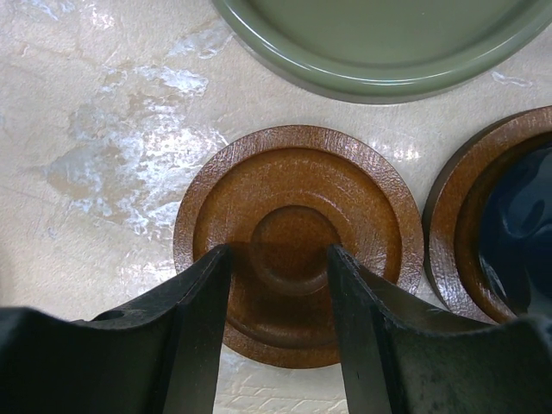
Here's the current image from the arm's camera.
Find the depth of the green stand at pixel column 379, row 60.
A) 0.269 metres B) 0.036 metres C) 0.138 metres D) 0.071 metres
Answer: C
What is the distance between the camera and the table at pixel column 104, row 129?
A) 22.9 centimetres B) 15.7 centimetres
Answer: B
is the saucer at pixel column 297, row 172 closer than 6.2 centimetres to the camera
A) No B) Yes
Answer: A
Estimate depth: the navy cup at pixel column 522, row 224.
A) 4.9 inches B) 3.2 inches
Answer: A
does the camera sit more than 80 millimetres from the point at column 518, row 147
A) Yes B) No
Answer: A
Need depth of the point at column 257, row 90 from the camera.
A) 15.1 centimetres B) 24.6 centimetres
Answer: A
